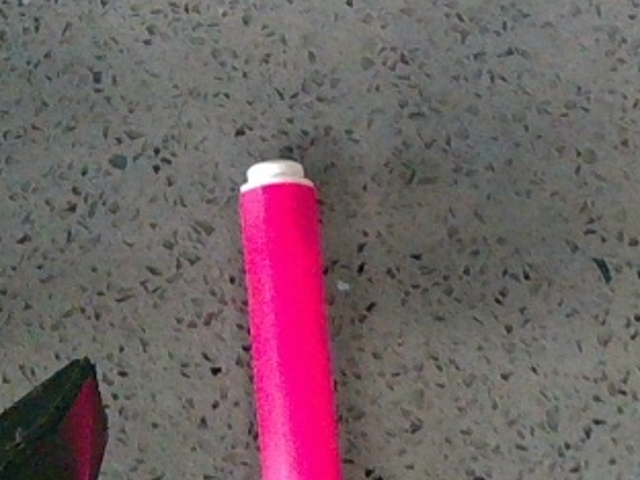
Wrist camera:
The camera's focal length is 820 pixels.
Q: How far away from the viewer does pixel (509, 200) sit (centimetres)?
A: That's 17.3 cm.
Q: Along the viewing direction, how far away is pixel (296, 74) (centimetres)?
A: Approximately 17.8 cm.
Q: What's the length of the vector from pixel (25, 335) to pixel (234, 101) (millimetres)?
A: They're about 66 mm apart.
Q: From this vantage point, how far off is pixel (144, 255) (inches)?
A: That's 6.9 in.
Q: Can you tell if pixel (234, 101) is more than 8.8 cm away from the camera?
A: Yep.
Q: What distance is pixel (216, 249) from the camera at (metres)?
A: I'd say 0.174 m.
